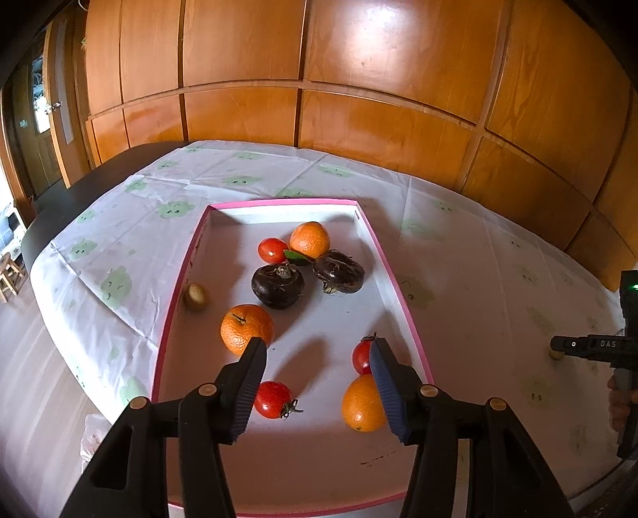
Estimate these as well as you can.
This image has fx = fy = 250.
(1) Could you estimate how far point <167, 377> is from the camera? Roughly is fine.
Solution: 14 cm.
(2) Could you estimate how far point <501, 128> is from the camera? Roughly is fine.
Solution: 32 cm.
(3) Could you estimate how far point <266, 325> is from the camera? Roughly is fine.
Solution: 16 cm.
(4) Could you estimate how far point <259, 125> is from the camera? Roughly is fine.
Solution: 50 cm.
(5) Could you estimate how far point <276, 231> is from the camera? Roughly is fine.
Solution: 28 cm.
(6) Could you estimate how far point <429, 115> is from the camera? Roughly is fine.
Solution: 37 cm.
